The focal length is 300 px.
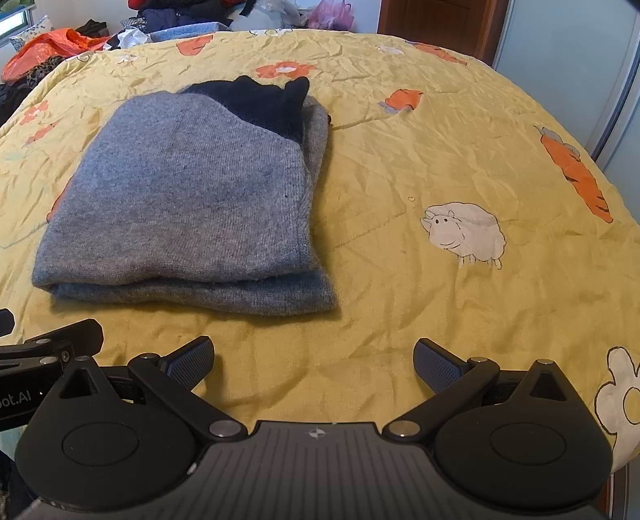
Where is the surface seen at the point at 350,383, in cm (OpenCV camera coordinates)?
(1.5, 6.2, 14.4)

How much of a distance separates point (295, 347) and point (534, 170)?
33.6 centimetres

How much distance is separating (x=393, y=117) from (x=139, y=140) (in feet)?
0.874

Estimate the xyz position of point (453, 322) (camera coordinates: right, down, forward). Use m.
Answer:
(0.080, 0.037, 0.167)

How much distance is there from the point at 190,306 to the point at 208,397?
5.4cm

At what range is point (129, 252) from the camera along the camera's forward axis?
0.495ft

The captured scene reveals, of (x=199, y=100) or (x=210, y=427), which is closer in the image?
(x=210, y=427)

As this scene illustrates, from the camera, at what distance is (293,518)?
0.109 ft

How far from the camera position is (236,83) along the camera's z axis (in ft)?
0.881

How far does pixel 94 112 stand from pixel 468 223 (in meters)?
0.517

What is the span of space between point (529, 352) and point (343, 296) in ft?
0.420

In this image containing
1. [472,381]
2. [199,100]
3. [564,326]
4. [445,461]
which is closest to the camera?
[445,461]

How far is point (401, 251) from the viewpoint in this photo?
197 millimetres

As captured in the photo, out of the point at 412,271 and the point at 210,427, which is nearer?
the point at 210,427

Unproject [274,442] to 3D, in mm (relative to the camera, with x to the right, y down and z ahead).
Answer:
(-9, 36, 52)

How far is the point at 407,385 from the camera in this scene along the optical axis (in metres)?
0.143

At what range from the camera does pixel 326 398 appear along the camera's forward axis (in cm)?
13.8

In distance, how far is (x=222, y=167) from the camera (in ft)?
0.606

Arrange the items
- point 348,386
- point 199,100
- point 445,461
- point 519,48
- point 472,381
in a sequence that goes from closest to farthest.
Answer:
point 445,461 → point 472,381 → point 348,386 → point 199,100 → point 519,48

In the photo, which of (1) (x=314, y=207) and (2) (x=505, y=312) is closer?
(2) (x=505, y=312)

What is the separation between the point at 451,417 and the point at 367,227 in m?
0.162

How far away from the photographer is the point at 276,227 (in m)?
0.157

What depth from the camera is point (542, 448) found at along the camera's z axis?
40mm
